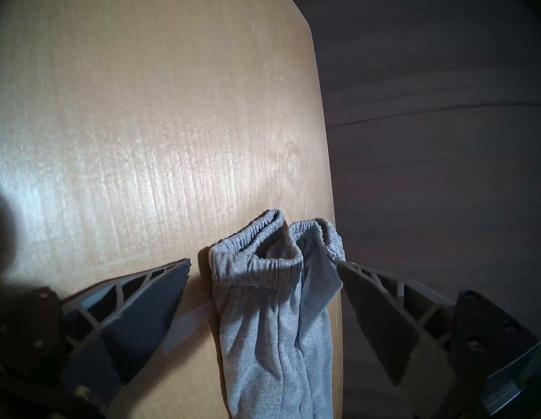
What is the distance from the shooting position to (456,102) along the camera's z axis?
0.682 m

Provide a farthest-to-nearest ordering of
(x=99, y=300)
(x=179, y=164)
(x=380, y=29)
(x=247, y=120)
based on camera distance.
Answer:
(x=380, y=29) → (x=247, y=120) → (x=179, y=164) → (x=99, y=300)

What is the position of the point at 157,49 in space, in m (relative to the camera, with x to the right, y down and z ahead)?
(-0.059, -0.083, 0.103)

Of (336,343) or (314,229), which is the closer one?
(314,229)

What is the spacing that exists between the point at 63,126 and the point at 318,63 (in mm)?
1012

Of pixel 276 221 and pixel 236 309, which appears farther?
pixel 276 221

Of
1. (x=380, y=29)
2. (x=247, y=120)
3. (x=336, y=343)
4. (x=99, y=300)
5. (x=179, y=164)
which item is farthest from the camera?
(x=380, y=29)

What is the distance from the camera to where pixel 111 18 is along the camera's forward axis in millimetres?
78

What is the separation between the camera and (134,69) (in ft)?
0.303

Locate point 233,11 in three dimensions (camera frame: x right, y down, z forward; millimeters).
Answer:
(-30, -162, 160)

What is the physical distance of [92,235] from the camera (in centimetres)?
7.8

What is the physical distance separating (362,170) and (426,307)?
34.84 inches

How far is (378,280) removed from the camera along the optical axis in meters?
0.087

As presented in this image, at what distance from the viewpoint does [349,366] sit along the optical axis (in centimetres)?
103.8

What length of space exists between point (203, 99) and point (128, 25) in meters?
0.057

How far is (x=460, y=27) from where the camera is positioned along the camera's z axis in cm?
60.3

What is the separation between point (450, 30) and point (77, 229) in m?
1.121

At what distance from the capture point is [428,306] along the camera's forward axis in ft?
0.217

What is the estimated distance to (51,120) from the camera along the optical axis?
6.4 centimetres

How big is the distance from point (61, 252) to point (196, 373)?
0.321 ft

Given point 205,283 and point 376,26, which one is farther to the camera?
point 376,26

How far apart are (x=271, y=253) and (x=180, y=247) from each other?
0.072m

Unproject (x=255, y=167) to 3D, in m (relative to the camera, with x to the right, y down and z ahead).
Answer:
(-0.012, -0.035, 0.186)
